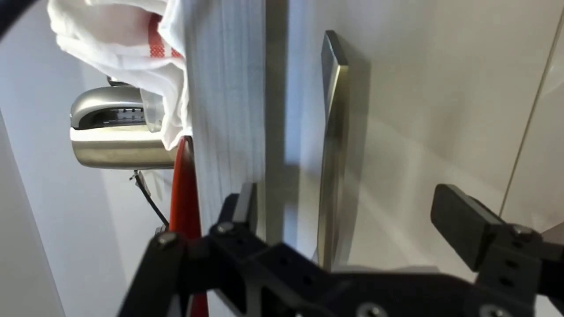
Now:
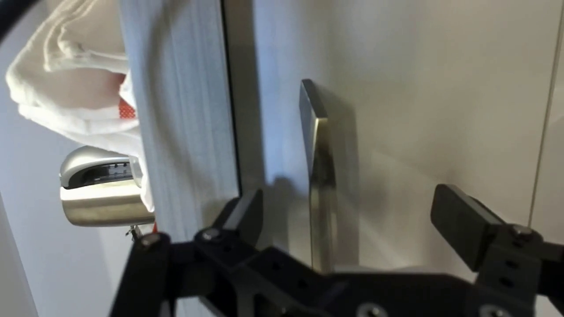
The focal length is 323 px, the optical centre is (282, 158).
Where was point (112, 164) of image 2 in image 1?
[120, 109]
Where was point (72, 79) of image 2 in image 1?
[109, 14]
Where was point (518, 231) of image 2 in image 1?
on the gripper
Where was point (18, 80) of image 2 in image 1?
[59, 12]
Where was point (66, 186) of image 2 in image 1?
[76, 127]
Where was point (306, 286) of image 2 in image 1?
on the gripper
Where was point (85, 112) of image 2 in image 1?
[119, 47]
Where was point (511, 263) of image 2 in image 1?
on the gripper
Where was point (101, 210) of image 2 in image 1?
[110, 153]
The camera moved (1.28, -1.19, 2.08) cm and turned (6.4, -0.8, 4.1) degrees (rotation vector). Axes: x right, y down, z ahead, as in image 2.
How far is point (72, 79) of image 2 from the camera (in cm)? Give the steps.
In image 1: (109, 14)
Lens distortion: small
With the camera's turn undone = (109, 14) rotated by (-6.4, 0.8, -4.1) degrees = (113, 68)
Shift in x = 113 - 72 = 41 px
Pixels from centre = 113 - 282 = -169 px
Depth = (focal length * move right - pixels from centre * move ahead) / shift = (323 * 1.28 - (-169) * 2.08) / 41 = (413.44 - (-351.52)) / 41 = 764.96 / 41 = 18.7 cm
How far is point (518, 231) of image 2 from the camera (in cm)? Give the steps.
In image 1: it moves with the camera, so can't triangulate
Depth by eye ≈ 11.5 cm
